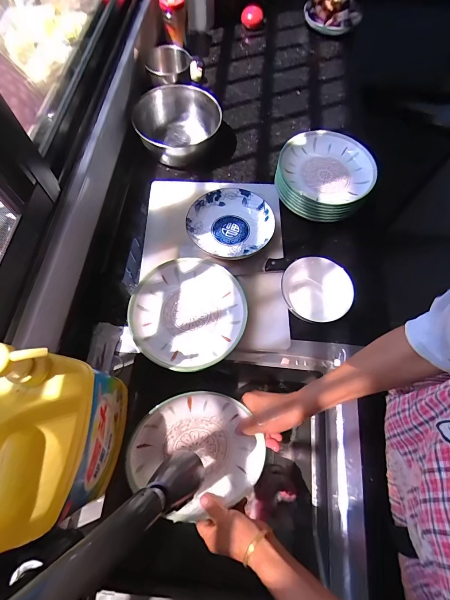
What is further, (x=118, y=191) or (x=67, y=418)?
(x=118, y=191)

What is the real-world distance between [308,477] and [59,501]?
498 millimetres

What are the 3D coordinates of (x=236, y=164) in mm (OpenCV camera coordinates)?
(28, -339, 749)

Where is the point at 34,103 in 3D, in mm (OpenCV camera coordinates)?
(-326, -337, 511)

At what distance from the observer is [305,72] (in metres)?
0.887

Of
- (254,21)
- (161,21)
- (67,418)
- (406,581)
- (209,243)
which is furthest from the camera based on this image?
(254,21)

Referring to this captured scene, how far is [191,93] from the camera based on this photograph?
2.427ft

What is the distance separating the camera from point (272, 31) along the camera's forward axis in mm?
1014

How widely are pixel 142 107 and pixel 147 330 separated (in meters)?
0.566

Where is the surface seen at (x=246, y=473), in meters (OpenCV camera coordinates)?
(0.034, 0.278, 0.480)

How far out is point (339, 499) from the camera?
0.480 m

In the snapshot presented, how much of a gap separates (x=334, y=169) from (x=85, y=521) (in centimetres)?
79.8

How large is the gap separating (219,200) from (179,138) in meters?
0.267

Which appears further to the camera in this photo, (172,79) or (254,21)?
(254,21)

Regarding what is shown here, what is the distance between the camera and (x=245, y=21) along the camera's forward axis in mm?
1017

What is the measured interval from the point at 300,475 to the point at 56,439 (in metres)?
0.529

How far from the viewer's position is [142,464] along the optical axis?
0.449m

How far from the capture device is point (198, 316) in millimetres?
549

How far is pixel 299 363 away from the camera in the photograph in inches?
22.11

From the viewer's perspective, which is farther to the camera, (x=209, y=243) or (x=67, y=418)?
(x=209, y=243)

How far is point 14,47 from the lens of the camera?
64.7 centimetres

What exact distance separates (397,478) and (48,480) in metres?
0.374

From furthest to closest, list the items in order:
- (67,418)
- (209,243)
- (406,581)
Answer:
(209,243) > (406,581) > (67,418)
